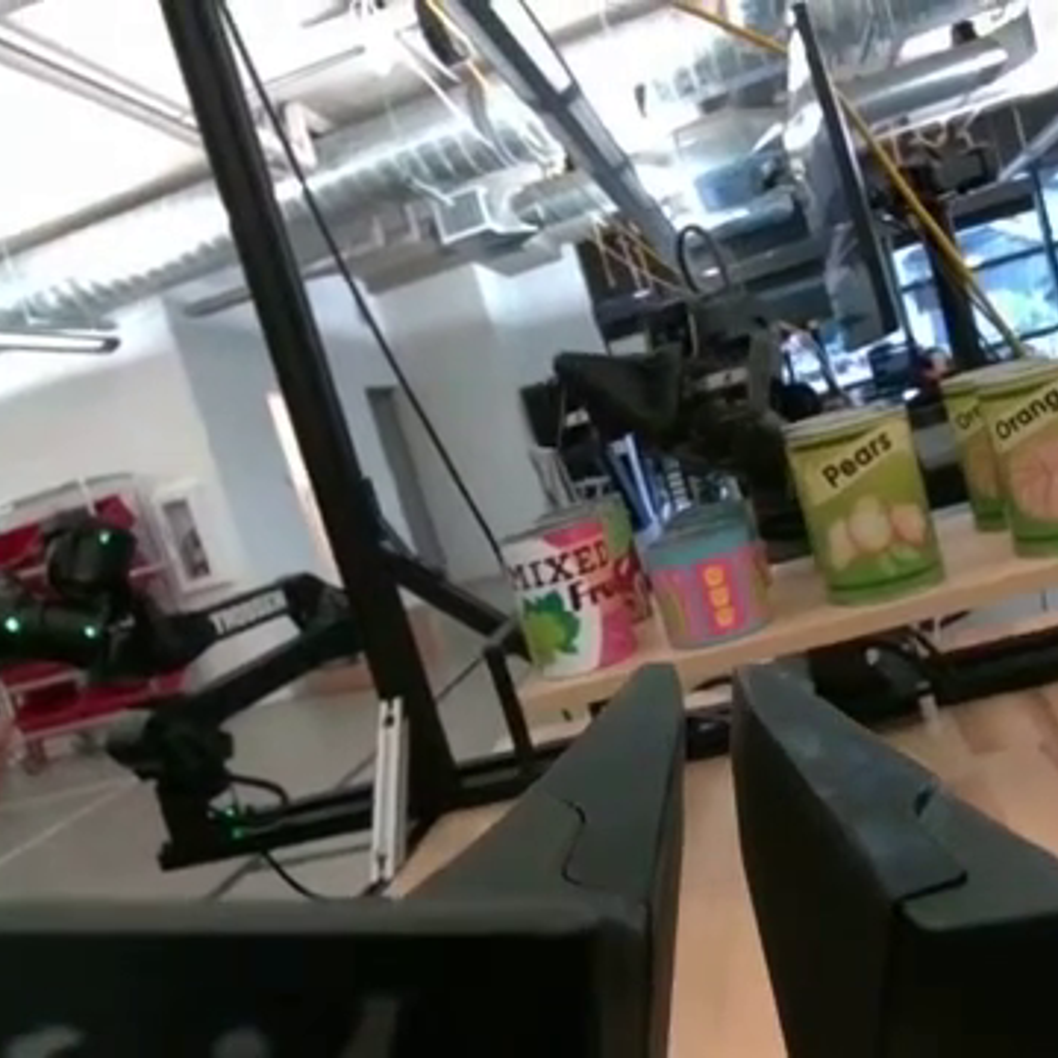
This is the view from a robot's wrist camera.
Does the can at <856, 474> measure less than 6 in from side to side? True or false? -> True
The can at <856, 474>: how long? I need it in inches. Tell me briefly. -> About 4.0 in, I think.
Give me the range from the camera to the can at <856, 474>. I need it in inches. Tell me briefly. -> It's 20.2 in away.
